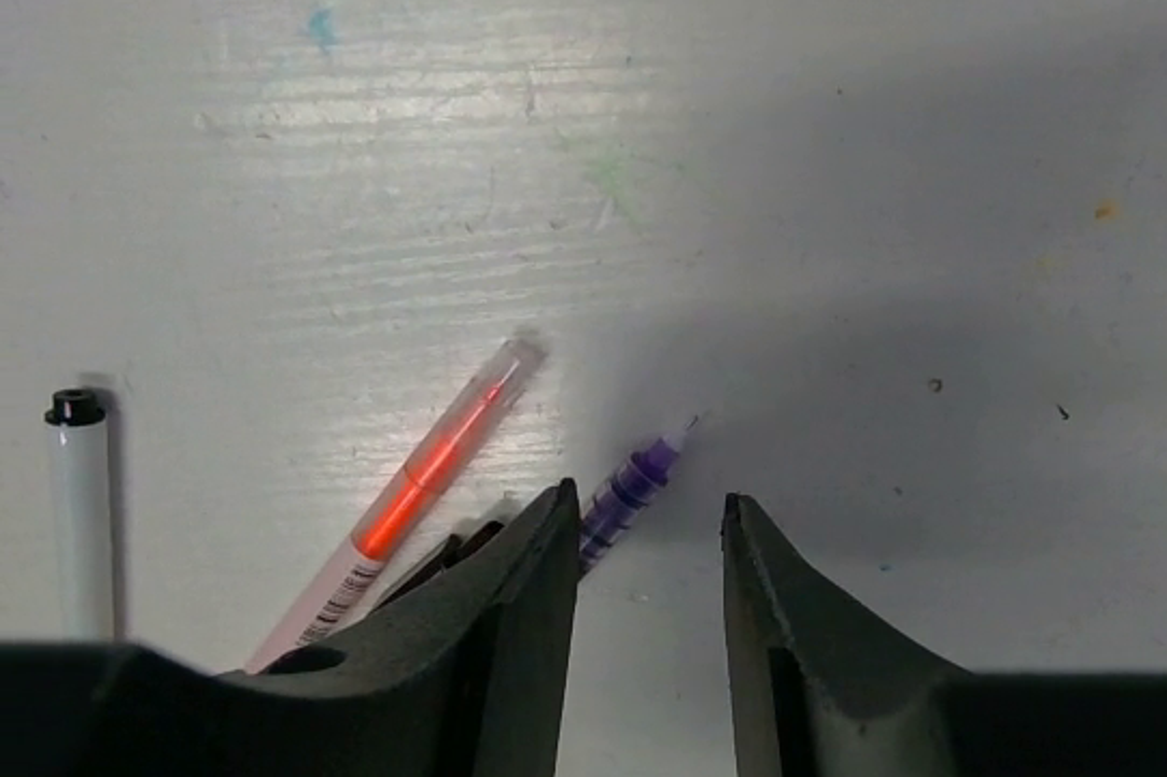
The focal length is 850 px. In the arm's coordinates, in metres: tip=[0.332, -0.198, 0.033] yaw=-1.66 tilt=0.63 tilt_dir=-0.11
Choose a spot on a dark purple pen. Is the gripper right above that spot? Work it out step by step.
Dark purple pen: at (625, 498)
Going straight down, the gripper lands at: (656, 471)
Error right in the picture ~ -0.007 m
Error up in the picture ~ -0.006 m
Picture right, in the arm's axes = (cos(yaw), sin(yaw)) = (cos(-1.66), sin(-1.66)) = (-0.089, -0.996)
Picture up, in the arm's axes = (-sin(yaw), cos(yaw)) = (0.996, -0.089)
Move = error right * picture right + error up * picture up = -0.007 * (-0.089, -0.996) + (-0.006) * (0.996, -0.089) = (-0.005, 0.008) m
Goal = tip + move = (0.332, -0.198) + (-0.005, 0.008) = (0.327, -0.190) m
Distance to move = sqrt((-0.005)**2 + 0.008**2) = 0.009 m
Lined up (within 0.02 m)? 0.009 < 0.02, so yes
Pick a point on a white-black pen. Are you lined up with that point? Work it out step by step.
White-black pen: at (82, 513)
Going straight down, the gripper lands at: (656, 471)
Error right in the picture ~ -0.120 m
Error up in the picture ~ -0.011 m
Picture right, in the arm's axes = (cos(yaw), sin(yaw)) = (cos(-1.66), sin(-1.66)) = (-0.089, -0.996)
Picture up, in the arm's axes = (-sin(yaw), cos(yaw)) = (0.996, -0.089)
Move = error right * picture right + error up * picture up = -0.120 * (-0.089, -0.996) + (-0.011) * (0.996, -0.089) = (0.000, 0.120) m
Goal = tip + move = (0.332, -0.198) + (0.000, 0.120) = (0.332, -0.078) m
Distance to move = sqrt(0.000**2 + 0.120**2) = 0.120 m
Lined up (within 0.02 m)? 0.120 >= 0.02, so no
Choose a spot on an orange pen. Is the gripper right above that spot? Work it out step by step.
Orange pen: at (431, 470)
Going straight down, the gripper lands at: (656, 471)
Error right in the picture ~ -0.044 m
Error up in the picture ~ 0.001 m
Picture right, in the arm's axes = (cos(yaw), sin(yaw)) = (cos(-1.66), sin(-1.66)) = (-0.089, -0.996)
Picture up, in the arm's axes = (-sin(yaw), cos(yaw)) = (0.996, -0.089)
Move = error right * picture right + error up * picture up = -0.044 * (-0.089, -0.996) + 0.001 * (0.996, -0.089) = (0.005, 0.044) m
Goal = tip + move = (0.332, -0.198) + (0.005, 0.044) = (0.337, -0.154) m
Distance to move = sqrt(0.005**2 + 0.044**2) = 0.044 m
Lined up (within 0.02 m)? 0.044 >= 0.02, so no
